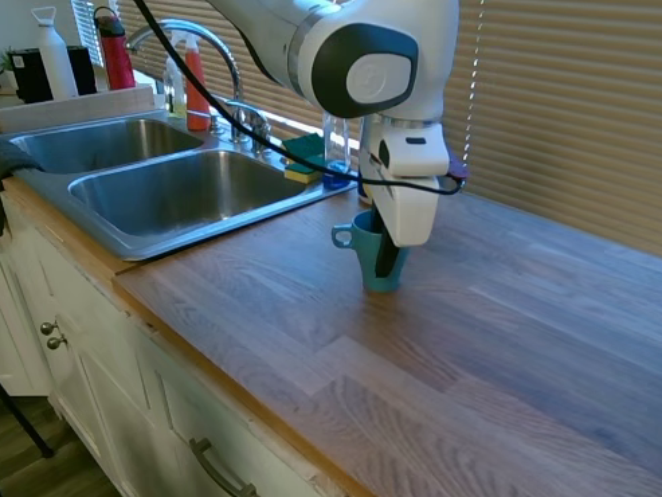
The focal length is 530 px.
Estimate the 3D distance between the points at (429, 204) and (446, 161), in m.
0.046
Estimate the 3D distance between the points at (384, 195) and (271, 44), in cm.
19.7
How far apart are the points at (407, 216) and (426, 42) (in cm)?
16.7
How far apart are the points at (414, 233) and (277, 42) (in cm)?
23.1
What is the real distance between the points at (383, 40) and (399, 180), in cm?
13.5
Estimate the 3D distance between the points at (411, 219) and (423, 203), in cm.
2.1
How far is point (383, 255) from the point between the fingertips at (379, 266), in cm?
5.3
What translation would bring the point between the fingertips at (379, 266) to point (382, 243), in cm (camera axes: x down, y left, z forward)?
-2.6, 0.0, -5.8
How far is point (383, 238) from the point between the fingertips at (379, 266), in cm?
7.3
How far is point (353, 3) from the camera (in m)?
0.475
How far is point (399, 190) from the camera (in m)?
0.538
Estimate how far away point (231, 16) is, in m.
0.508
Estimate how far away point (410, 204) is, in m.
0.544
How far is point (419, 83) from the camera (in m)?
0.523
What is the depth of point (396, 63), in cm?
47.6
